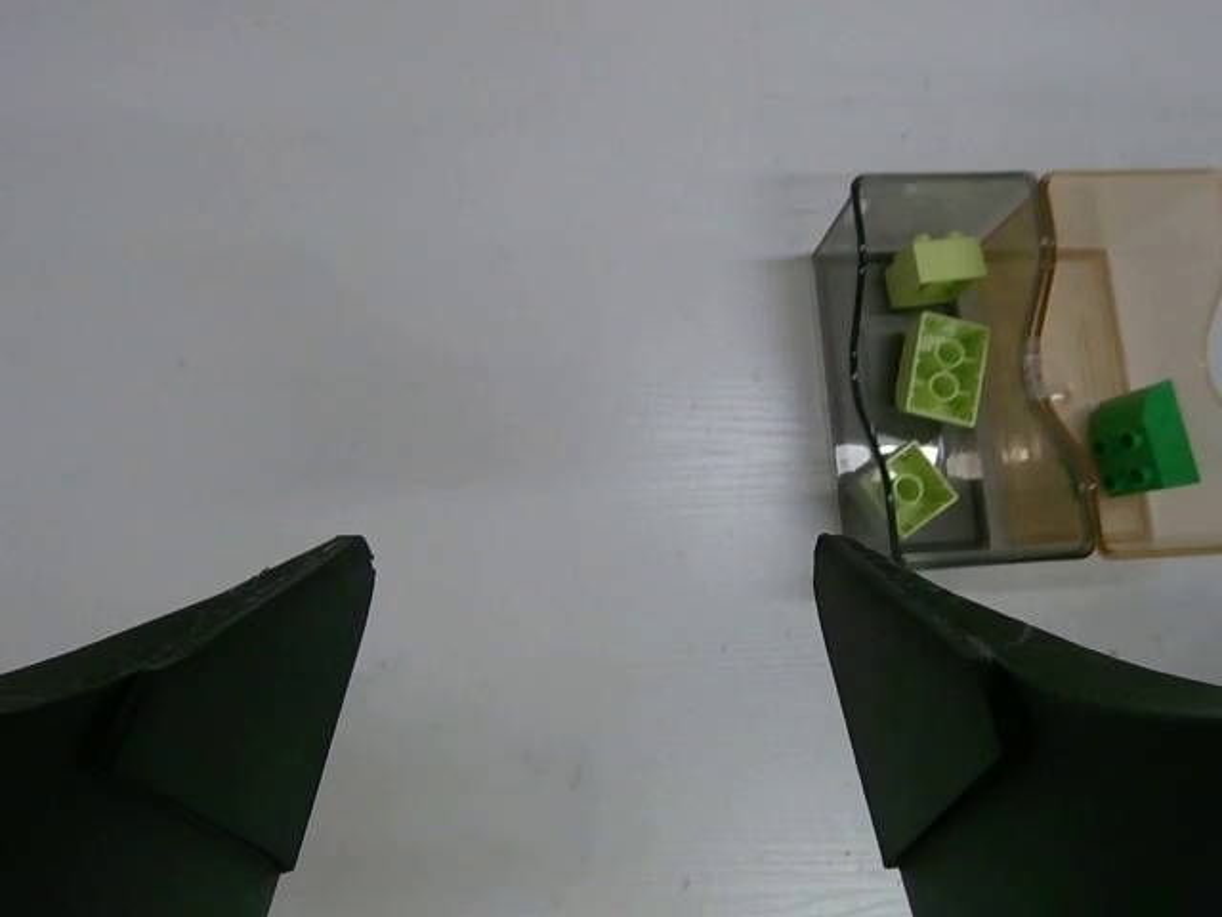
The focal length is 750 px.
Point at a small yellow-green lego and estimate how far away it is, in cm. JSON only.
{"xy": [930, 272], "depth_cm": 32.9}
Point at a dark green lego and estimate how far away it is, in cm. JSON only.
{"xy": [1138, 434], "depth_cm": 32.5}
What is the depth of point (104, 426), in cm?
33.2
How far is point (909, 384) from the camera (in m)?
0.33
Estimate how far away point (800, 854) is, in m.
0.32
